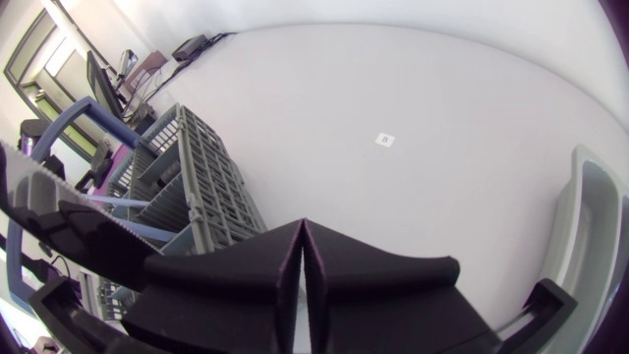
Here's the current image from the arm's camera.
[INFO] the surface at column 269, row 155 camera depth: 27.9 cm
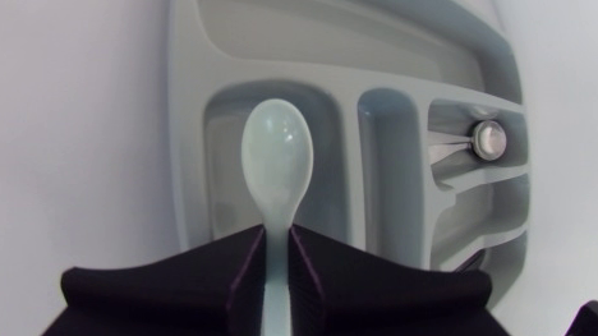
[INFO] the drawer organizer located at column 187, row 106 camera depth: 9.4 cm
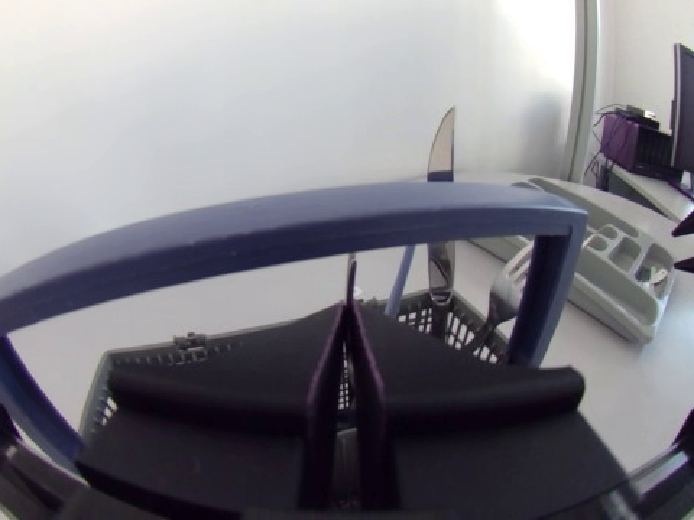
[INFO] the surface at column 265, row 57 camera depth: 45.2 cm
